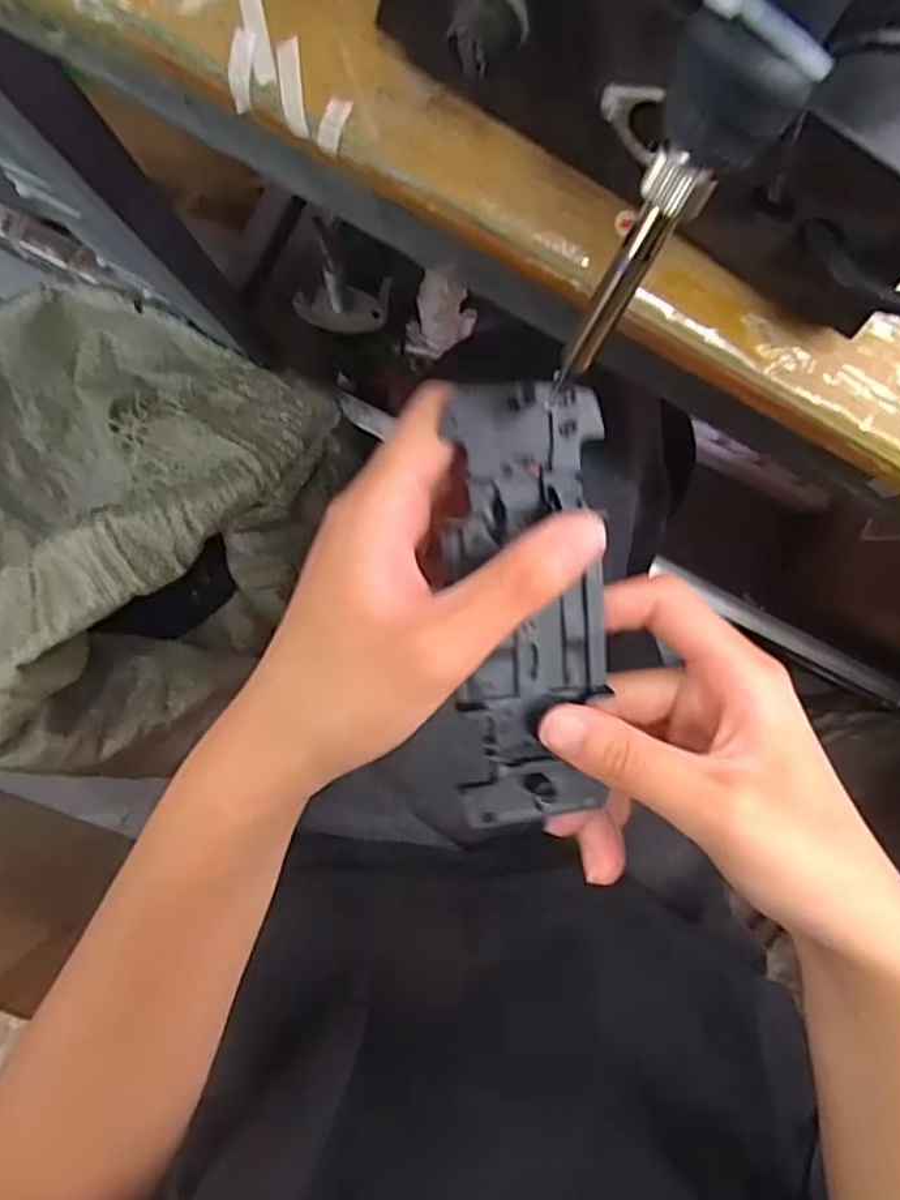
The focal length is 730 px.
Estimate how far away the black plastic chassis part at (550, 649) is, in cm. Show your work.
Endpoints: (517, 381), (531, 824)
Actual size ≈ 13.0 cm
Apparent size = √((531 − 517)² + (824 − 381)²) = 443 px
Depth = focal length × actual size / apparent size = 730 × 13.0 / 443 = 21.4 cm
